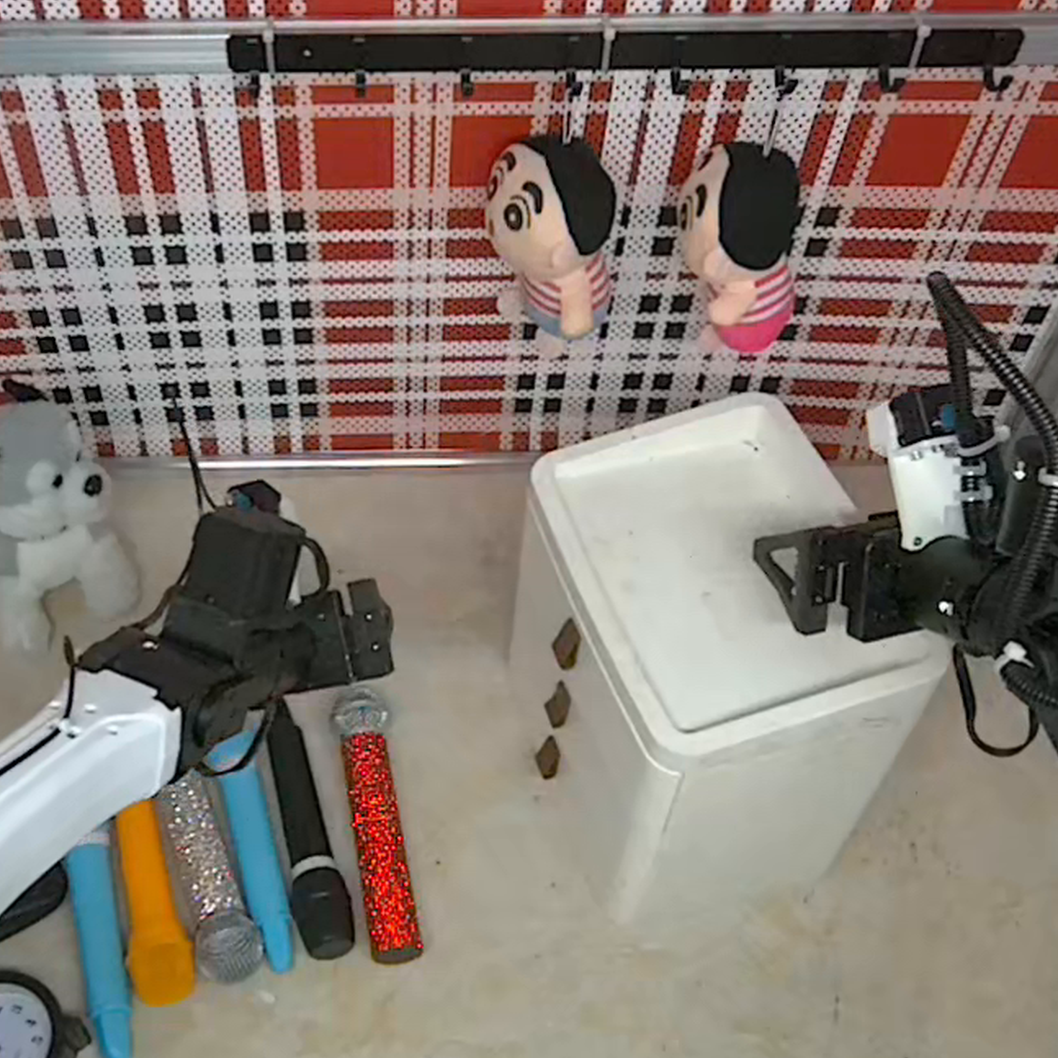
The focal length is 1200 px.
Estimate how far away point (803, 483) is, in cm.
85.8
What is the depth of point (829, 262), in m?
1.106
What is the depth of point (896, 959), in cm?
90.7
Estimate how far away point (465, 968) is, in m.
0.904
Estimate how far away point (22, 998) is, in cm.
85.9
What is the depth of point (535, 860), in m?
0.958
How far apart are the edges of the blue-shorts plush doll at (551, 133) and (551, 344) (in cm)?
16.6
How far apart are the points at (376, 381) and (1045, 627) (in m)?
0.766
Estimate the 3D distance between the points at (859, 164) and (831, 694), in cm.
52.8
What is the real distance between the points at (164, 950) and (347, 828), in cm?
17.3
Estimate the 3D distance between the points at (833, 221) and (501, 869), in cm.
64.2
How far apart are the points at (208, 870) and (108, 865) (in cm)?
8.4
